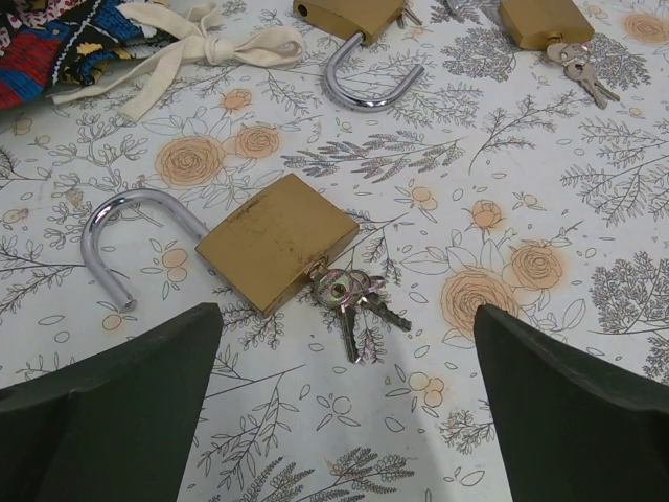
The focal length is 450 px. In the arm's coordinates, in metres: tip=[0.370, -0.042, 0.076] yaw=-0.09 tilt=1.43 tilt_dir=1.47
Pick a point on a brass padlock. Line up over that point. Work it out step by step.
Brass padlock: at (545, 23)
Where the gripper would land: (343, 373)
Error right in the image ~ 0.143 m
Error up in the image ~ 0.250 m
Image right, in the arm's axes = (cos(yaw), sin(yaw)) = (cos(-0.09), sin(-0.09)) = (0.996, -0.090)
Image up, in the arm's axes = (-sin(yaw), cos(yaw)) = (0.090, 0.996)
Move = error right * image right + error up * image up = 0.143 * (0.996, -0.090) + 0.250 * (0.090, 0.996) = (0.165, 0.236) m
Target = tip + move = (0.370, -0.042) + (0.165, 0.236) = (0.535, 0.194) m
Distance to move = sqrt(0.165**2 + 0.236**2) = 0.288 m
Already lined up (within 0.02 m)? 0.288 >= 0.02, so no
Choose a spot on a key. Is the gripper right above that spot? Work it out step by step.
Key: at (581, 72)
Where the gripper would land: (343, 373)
Error right in the image ~ 0.166 m
Error up in the image ~ 0.213 m
Image right, in the arm's axes = (cos(yaw), sin(yaw)) = (cos(-0.09), sin(-0.09)) = (0.996, -0.090)
Image up, in the arm's axes = (-sin(yaw), cos(yaw)) = (0.090, 0.996)
Move = error right * image right + error up * image up = 0.166 * (0.996, -0.090) + 0.213 * (0.090, 0.996) = (0.185, 0.197) m
Target = tip + move = (0.370, -0.042) + (0.185, 0.197) = (0.555, 0.155) m
Distance to move = sqrt(0.185**2 + 0.197**2) = 0.270 m
Lined up (within 0.02 m)? 0.270 >= 0.02, so no
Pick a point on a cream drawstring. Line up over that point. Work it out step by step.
Cream drawstring: at (273, 47)
Where the gripper would land: (343, 373)
Error right in the image ~ -0.050 m
Error up in the image ~ 0.215 m
Image right, in the arm's axes = (cos(yaw), sin(yaw)) = (cos(-0.09), sin(-0.09)) = (0.996, -0.090)
Image up, in the arm's axes = (-sin(yaw), cos(yaw)) = (0.090, 0.996)
Move = error right * image right + error up * image up = -0.050 * (0.996, -0.090) + 0.215 * (0.090, 0.996) = (-0.030, 0.219) m
Target = tip + move = (0.370, -0.042) + (-0.030, 0.219) = (0.340, 0.177) m
Distance to move = sqrt((-0.030)**2 + 0.219**2) = 0.221 m
Already lined up (within 0.02 m)? 0.221 >= 0.02, so no
